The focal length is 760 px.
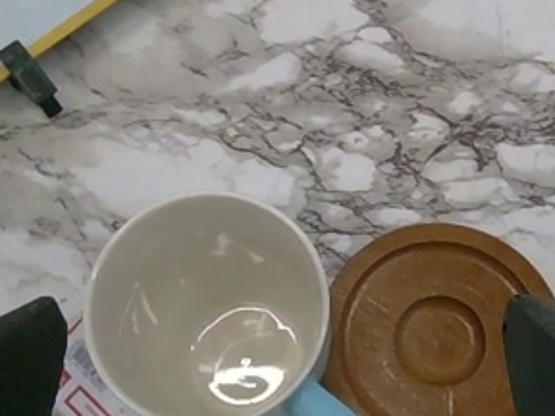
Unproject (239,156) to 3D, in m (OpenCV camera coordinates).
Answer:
(-0.019, -0.026, 0.386)

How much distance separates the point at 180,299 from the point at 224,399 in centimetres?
5.3

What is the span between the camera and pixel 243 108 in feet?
1.299

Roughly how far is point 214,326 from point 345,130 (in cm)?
11.9

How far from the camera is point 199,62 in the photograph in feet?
1.342

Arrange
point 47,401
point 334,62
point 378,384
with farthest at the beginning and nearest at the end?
point 334,62 > point 378,384 > point 47,401

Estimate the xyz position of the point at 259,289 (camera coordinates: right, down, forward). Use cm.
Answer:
(-0.8, 3.6, 33.4)

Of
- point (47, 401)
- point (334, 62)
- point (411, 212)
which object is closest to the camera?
point (47, 401)

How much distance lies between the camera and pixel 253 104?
396 mm

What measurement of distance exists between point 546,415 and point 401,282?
0.730 ft

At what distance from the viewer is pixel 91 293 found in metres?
0.255

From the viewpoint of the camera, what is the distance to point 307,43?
1.334 ft

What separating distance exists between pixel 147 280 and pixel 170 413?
0.052 m

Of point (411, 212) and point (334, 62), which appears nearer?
point (411, 212)

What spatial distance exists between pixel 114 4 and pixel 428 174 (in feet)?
0.658

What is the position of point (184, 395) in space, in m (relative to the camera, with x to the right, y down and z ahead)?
(-0.039, 0.079, 0.318)

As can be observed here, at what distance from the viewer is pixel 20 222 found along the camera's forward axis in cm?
38.5

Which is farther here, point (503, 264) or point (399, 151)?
point (399, 151)

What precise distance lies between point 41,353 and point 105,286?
124 millimetres

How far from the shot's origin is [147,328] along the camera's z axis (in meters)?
0.300

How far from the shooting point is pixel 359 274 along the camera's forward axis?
1.130 feet

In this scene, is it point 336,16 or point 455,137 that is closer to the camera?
point 455,137

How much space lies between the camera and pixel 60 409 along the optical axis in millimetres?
334
